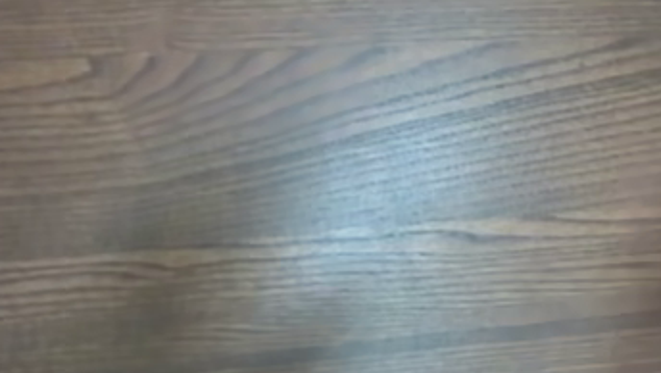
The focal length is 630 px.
[request] Give me the depth of point [318, 198].
[reply] about 405 mm
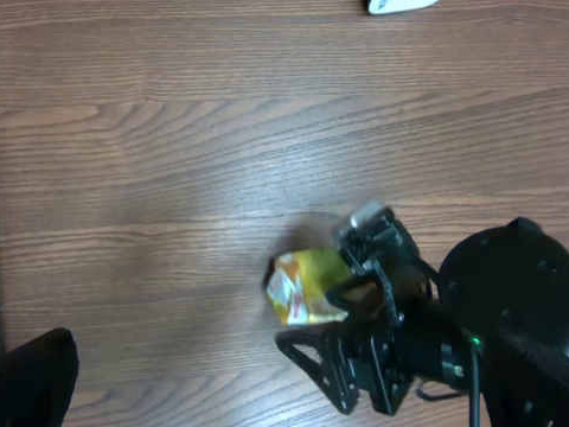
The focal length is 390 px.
[request] Give me the depth of point [82, 202].
[reply] about 376 mm
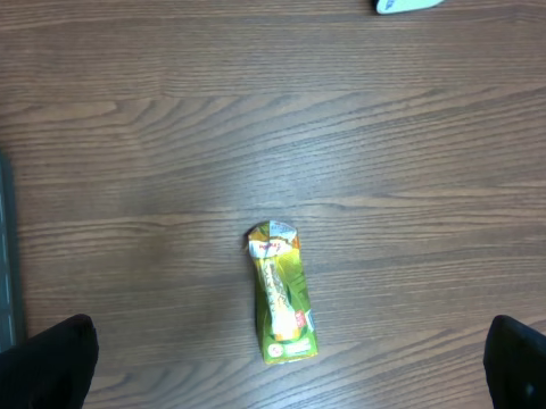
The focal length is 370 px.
[request] Give me the depth of point [433, 205].
[reply] about 426 mm
